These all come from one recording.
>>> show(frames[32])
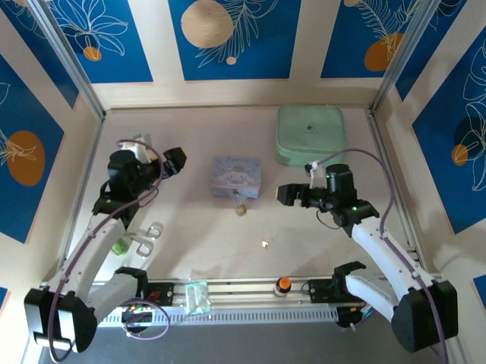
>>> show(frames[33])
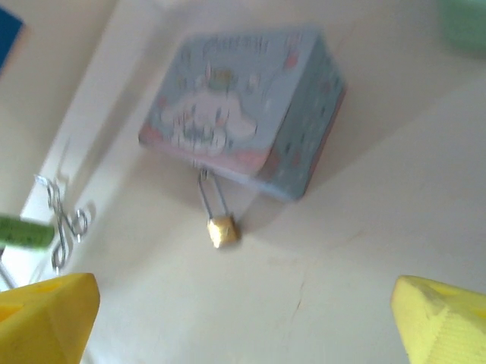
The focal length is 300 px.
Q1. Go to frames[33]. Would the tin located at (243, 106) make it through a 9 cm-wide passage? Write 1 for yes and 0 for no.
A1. 0

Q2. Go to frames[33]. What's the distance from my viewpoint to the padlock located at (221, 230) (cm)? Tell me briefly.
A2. Depth: 28.3 cm.

